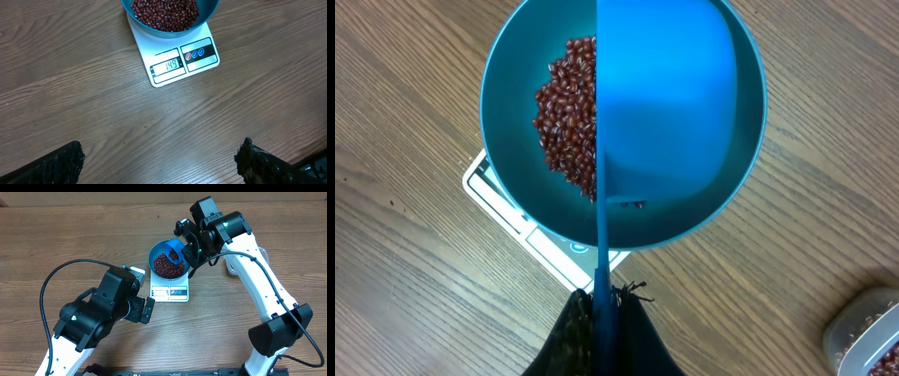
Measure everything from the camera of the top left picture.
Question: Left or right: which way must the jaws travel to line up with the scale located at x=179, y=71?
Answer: Right, that's it.

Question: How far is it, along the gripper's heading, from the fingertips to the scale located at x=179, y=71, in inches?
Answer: Around 9.9 inches forward.

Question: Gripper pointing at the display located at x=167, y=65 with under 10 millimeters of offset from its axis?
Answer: no

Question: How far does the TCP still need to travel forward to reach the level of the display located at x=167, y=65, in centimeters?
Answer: 25.6 centimeters from the fingertips.

